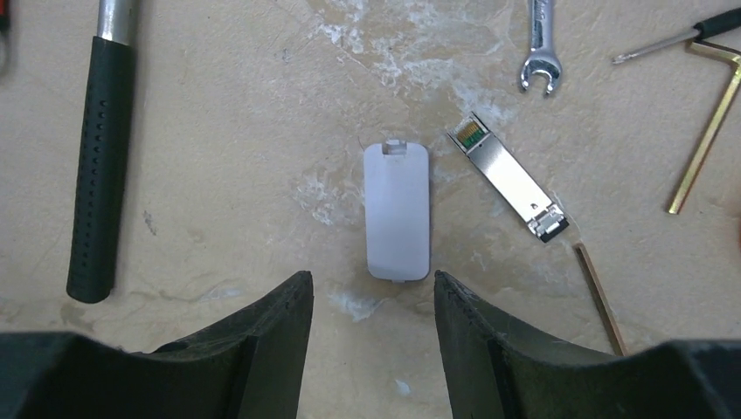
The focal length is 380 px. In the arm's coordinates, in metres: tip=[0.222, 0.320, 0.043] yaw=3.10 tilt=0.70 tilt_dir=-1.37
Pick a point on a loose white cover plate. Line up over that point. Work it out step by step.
Loose white cover plate: pixel (397, 210)
Going straight down, the gripper lands at: (383, 266)
Error right in the image ≈ 0.007 m
Error up in the image ≈ 0.025 m
Image right, in the arm's axes = (cos(yaw), sin(yaw)) = (cos(3.10), sin(3.10)) = (-0.999, 0.042)
Image up, in the arm's axes = (-sin(yaw), cos(yaw)) = (-0.042, -0.999)
Move = error right × image right + error up × image up = 0.007 × (-0.999, 0.042) + 0.025 × (-0.042, -0.999) = (-0.008, -0.025) m
New position = tip + move = (0.222, 0.320) + (-0.008, -0.025) = (0.214, 0.295) m
Distance to move = √((-0.008)² + (-0.025)²) = 0.026 m
Already lined up (within 0.02 m)? 0.026 ≥ 0.02, so no
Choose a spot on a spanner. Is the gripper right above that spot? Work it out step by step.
Spanner: pixel (538, 52)
Going straight down, the gripper lands at: (383, 266)
Error right in the image ≈ 0.060 m
Error up in the image ≈ 0.088 m
Image right, in the arm's axes = (cos(yaw), sin(yaw)) = (cos(3.10), sin(3.10)) = (-0.999, 0.042)
Image up, in the arm's axes = (-sin(yaw), cos(yaw)) = (-0.042, -0.999)
Move = error right × image right + error up × image up = 0.060 × (-0.999, 0.042) + 0.088 × (-0.042, -0.999) = (-0.064, -0.085) m
New position = tip + move = (0.222, 0.320) + (-0.064, -0.085) = (0.158, 0.235) m
Distance to move = √((-0.064)² + (-0.085)²) = 0.106 m
Lined up (within 0.02 m)? 0.106 ≥ 0.02, so no
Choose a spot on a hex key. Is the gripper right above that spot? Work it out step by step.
Hex key: pixel (708, 131)
Going straight down, the gripper lands at: (383, 266)
Error right in the image ≈ 0.123 m
Error up in the image ≈ 0.058 m
Image right, in the arm's axes = (cos(yaw), sin(yaw)) = (cos(3.10), sin(3.10)) = (-0.999, 0.042)
Image up, in the arm's axes = (-sin(yaw), cos(yaw)) = (-0.042, -0.999)
Move = error right × image right + error up × image up = 0.123 × (-0.999, 0.042) + 0.058 × (-0.042, -0.999) = (-0.125, -0.053) m
New position = tip + move = (0.222, 0.320) + (-0.125, -0.053) = (0.097, 0.267) m
Distance to move = √((-0.125)² + (-0.053)²) = 0.136 m
Lined up (within 0.02 m)? 0.136 ≥ 0.02, so no
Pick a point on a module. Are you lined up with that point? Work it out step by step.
Module: pixel (507, 179)
Going straight down, the gripper lands at: (383, 266)
Error right in the image ≈ 0.050 m
Error up in the image ≈ 0.040 m
Image right, in the arm's axes = (cos(yaw), sin(yaw)) = (cos(3.10), sin(3.10)) = (-0.999, 0.042)
Image up, in the arm's axes = (-sin(yaw), cos(yaw)) = (-0.042, -0.999)
Move = error right × image right + error up × image up = 0.050 × (-0.999, 0.042) + 0.040 × (-0.042, -0.999) = (-0.052, -0.038) m
New position = tip + move = (0.222, 0.320) + (-0.052, -0.038) = (0.170, 0.282) m
Distance to move = √((-0.052)² + (-0.038)²) = 0.064 m
Lined up (within 0.02 m)? 0.064 ≥ 0.02, so no
